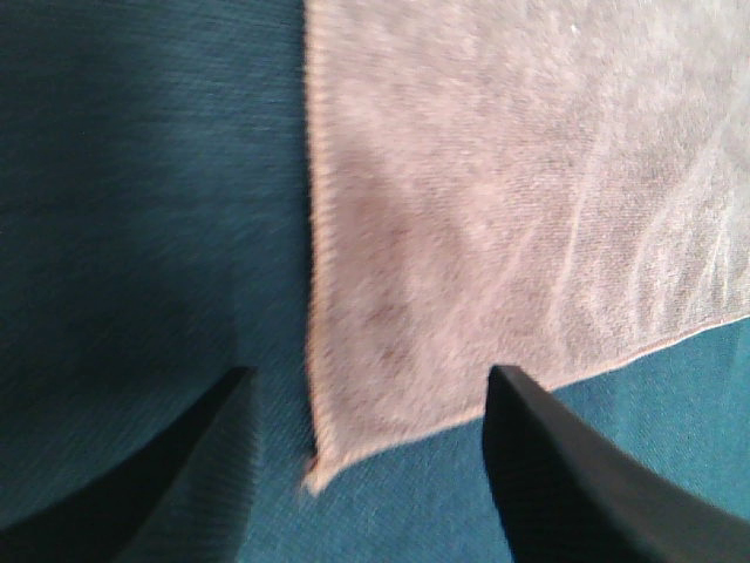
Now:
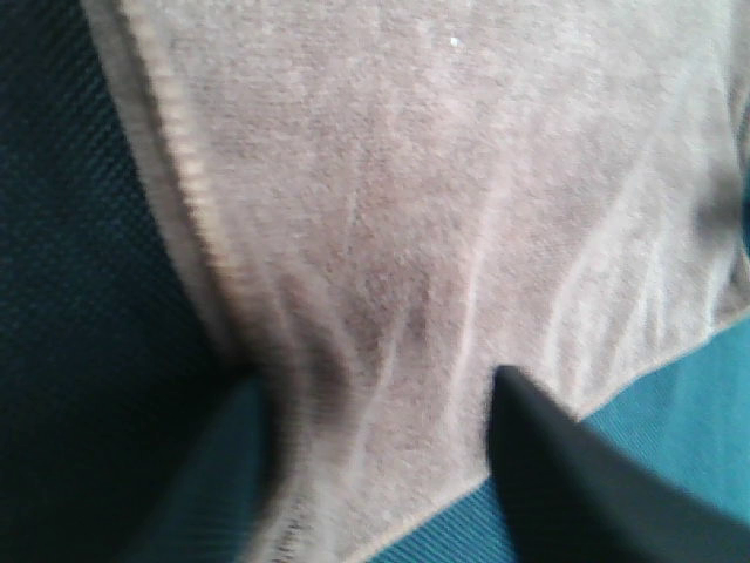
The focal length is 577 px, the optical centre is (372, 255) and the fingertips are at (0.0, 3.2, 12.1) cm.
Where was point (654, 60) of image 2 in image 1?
[727, 58]
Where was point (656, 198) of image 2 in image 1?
[725, 176]
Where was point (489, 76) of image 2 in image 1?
[597, 57]
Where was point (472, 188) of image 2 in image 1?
[583, 137]
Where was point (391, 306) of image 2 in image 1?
[521, 218]
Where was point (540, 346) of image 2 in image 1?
[626, 280]
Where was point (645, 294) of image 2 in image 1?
[713, 259]
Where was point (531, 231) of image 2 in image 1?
[623, 185]
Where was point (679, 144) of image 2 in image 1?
[745, 133]
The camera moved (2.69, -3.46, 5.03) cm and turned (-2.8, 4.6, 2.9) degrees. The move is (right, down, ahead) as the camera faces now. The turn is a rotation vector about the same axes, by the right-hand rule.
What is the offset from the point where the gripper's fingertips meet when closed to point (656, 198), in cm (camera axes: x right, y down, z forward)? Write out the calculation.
Same point in image 1: (725, 176)
Lens distortion: small
Corrected for the turn = (725, 176) rotated by (2.8, -4.6, -2.9) degrees = (662, 135)
Shift in y = 135 - 198 = -63 px
Pixels from centre = 135 - 255 = -120 px
Depth = (focal length × move down - pixels from centre × move ahead) / shift = (577 × (-3.46) - (-120) × 5.03) / (-63) = (-1996.42 - (-603.6)) / (-63) = -1392.82 / (-63) = 22.1 cm
Right of the camera = (x - centre x) × depth / focal length = (656 - 372) × 22.1 / 577 = 10.9 cm
Down from the camera = (y - centre y) × depth / focal length = (198 - 255) × 22.1 / 577 = -2.2 cm
Offset = (right, down, depth) - fingertips = (10.9, -2.2, 22.1) - (0.0, 3.2, 12.1) = (10.9, -5.4, 10.0) cm
Would closing now pinch that exact spot? no
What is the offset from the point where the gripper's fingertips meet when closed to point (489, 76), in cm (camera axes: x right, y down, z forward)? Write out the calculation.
Same point in image 1: (597, 57)
Lens distortion: small
Corrected for the turn = (597, 57) rotated by (2.8, -4.6, -2.9) degrees = (538, 21)
Shift in y = 21 - 76 = -55 px
Pixels from centre = 21 - 255 = -234 px
Depth = (focal length × move down - pixels from centre × move ahead) / shift = (577 × (-3.46) - (-234) × 5.03) / (-55) = (-1996.42 - (-1177.02)) / (-55) = -819.4 / (-55) = 14.9 cm
Right of the camera = (x - centre x) × depth / focal length = (489 - 372) × 14.9 / 577 = 3.0 cm
Down from the camera = (y - centre y) × depth / focal length = (76 - 255) × 14.9 / 577 = -4.6 cm
Offset = (right, down, depth) - fingertips = (3.0, -4.6, 14.9) - (0.0, 3.2, 12.1) = (3.0, -7.8, 2.8) cm
Would closing now pinch that exact spot? no
